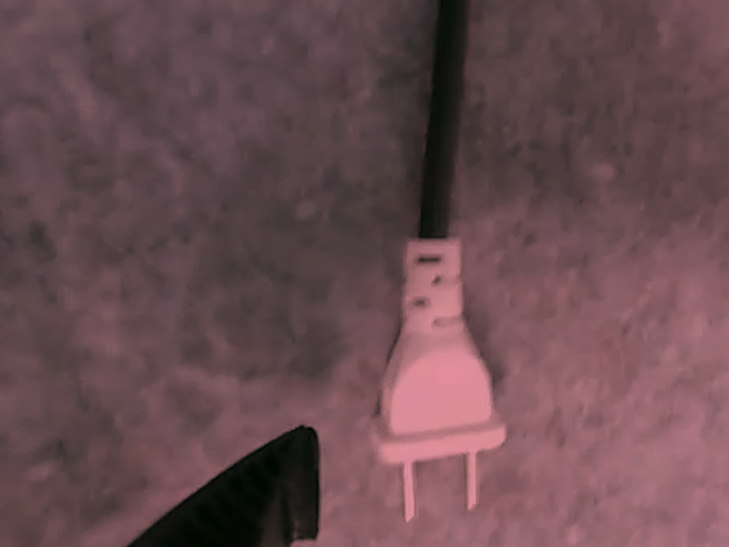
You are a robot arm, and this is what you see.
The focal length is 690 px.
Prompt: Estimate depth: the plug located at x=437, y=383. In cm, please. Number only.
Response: 13.2

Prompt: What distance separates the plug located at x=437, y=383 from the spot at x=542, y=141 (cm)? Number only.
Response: 5.0

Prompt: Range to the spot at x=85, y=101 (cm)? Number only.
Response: 11.5

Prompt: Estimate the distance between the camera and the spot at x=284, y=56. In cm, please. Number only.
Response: 12.0

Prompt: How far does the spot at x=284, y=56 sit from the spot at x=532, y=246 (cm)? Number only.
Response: 5.9

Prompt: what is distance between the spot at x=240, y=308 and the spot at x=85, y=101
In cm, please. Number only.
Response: 4.3

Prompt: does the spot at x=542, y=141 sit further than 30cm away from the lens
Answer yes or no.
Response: no

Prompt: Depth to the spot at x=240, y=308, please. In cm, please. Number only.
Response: 12.7

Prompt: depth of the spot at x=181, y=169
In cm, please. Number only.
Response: 12.0

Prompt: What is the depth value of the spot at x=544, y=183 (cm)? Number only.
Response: 13.5

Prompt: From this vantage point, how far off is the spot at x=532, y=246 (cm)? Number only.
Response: 13.7

